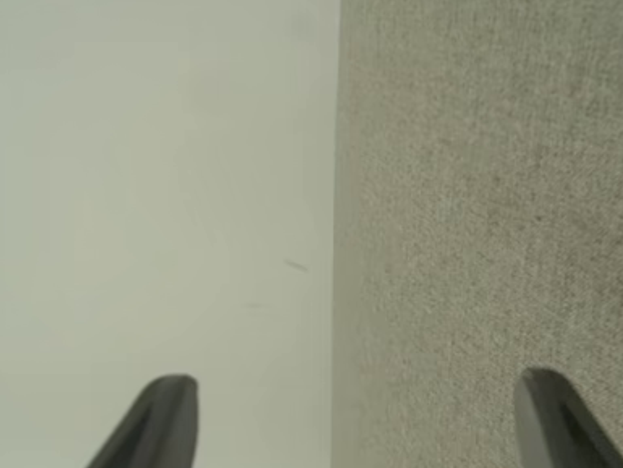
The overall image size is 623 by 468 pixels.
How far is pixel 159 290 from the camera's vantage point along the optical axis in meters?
0.623

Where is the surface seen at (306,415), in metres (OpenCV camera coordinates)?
(-0.004, 0.155, 0.672)

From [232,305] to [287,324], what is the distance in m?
0.047

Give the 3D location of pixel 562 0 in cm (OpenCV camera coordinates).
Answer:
(5.6, -5.1, 18.1)

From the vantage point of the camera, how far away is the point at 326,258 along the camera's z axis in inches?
25.25

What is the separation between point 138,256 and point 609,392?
1.605 feet

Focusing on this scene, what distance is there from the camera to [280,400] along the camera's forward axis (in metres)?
0.665

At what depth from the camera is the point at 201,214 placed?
61.2 centimetres

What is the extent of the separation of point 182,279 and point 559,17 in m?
0.475

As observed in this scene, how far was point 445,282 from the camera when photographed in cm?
24.9

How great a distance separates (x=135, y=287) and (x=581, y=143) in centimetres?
48.9

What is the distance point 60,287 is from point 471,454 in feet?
1.471

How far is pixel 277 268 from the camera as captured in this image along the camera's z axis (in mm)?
633

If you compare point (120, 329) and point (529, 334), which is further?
point (120, 329)

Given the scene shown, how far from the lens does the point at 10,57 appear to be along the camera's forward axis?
0.562 m

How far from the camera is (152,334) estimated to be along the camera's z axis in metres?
0.631

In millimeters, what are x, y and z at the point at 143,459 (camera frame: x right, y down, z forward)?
(-21, 28, 98)

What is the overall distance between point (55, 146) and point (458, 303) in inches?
16.39

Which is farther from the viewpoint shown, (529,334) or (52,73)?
(52,73)

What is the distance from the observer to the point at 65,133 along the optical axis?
1.907 ft
